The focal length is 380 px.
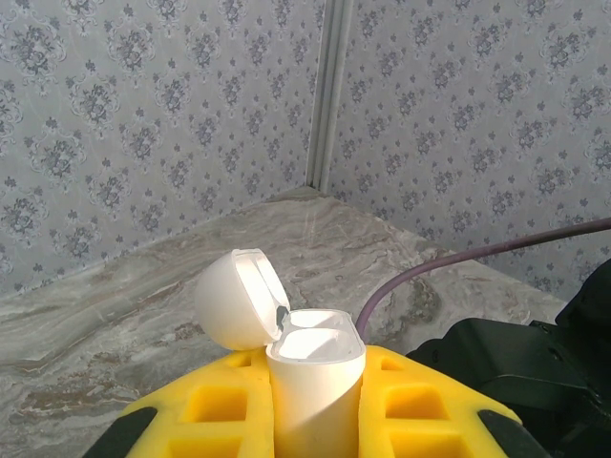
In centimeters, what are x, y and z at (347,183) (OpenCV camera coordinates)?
(10.6, -10.8, 89.5)

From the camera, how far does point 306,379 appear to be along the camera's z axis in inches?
2.68

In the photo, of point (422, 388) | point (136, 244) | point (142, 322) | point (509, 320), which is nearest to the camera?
point (422, 388)

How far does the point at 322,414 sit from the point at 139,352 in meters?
0.42

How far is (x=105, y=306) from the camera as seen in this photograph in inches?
19.18

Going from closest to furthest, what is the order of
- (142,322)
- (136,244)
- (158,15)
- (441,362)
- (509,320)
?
(441,362)
(142,322)
(158,15)
(509,320)
(136,244)

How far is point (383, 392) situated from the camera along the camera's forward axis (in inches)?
2.69

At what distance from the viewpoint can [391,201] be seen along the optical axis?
831mm

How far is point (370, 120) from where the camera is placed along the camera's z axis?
2.628 feet

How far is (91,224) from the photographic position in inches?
21.66

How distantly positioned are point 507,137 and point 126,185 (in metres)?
0.63

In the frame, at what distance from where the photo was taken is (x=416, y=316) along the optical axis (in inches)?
21.11

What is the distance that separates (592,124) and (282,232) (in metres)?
0.52

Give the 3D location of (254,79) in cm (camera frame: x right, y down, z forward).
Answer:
(-9.0, -27.3, 68.1)

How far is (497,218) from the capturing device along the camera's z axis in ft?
2.28

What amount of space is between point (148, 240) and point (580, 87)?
28.68 inches

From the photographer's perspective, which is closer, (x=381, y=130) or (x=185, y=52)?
(x=185, y=52)

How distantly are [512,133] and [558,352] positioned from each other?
57.1cm

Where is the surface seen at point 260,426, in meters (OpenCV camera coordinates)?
(-0.007, 0.031, 0.058)

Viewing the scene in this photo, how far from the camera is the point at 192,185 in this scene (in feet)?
2.19

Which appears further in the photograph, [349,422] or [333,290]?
[333,290]

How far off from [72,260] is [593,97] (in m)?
0.81

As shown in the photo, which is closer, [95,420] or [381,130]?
[95,420]
